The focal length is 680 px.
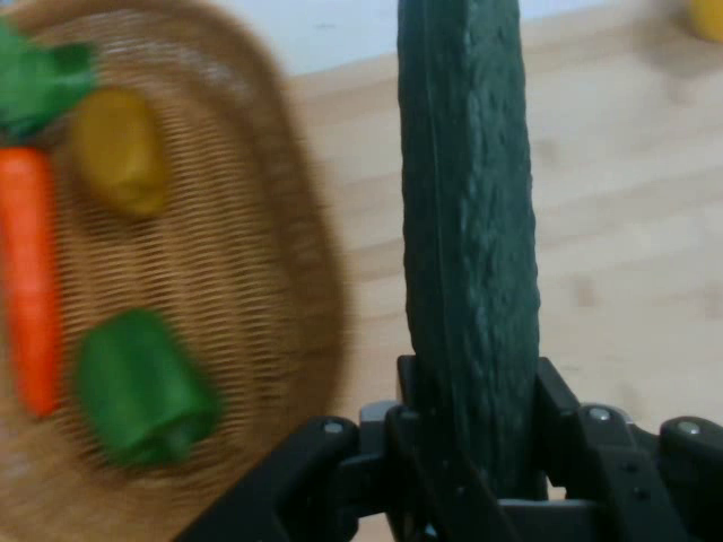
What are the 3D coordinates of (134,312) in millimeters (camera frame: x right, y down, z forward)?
(-131, 24, 396)

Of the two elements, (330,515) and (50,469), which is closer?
(330,515)

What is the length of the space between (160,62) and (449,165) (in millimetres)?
366

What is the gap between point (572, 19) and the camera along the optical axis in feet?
1.51

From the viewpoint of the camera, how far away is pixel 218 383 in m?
0.42

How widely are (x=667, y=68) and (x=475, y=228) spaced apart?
37.5 centimetres

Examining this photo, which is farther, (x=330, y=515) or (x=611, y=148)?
(x=611, y=148)

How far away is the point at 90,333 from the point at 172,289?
0.210 ft

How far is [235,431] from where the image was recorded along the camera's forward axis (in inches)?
16.35

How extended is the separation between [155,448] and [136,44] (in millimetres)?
265

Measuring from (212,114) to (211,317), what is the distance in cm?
13.6

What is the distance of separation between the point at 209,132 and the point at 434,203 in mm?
339

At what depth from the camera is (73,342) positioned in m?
0.44

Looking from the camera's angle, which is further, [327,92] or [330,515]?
[327,92]

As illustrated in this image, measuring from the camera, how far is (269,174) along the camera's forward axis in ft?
1.44

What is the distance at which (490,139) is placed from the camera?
14.9 cm

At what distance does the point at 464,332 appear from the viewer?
148 mm

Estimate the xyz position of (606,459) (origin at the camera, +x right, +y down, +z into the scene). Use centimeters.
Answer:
(4.0, 3.1, 11.2)

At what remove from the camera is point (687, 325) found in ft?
1.35

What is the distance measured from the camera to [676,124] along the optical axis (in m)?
0.45

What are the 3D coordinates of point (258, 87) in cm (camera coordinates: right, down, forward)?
(-6.6, -11.7, 43.8)
